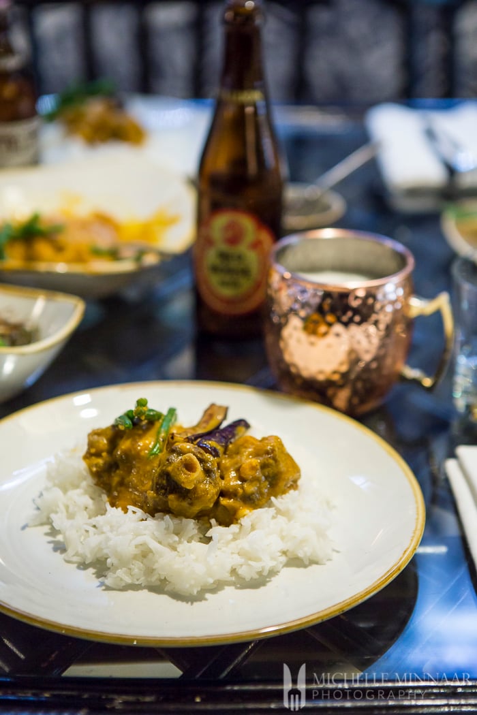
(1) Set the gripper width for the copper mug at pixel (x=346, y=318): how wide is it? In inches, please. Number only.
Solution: 4.7
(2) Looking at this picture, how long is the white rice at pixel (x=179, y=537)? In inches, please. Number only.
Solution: 6.1
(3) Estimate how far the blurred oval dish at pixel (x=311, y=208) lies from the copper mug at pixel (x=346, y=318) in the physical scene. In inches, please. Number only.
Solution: 14.9
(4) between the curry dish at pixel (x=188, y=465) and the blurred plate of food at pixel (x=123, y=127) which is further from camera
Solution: blurred plate of food
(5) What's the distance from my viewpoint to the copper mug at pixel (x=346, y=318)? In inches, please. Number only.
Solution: 28.8
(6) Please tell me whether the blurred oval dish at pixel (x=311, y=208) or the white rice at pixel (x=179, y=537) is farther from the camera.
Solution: blurred oval dish
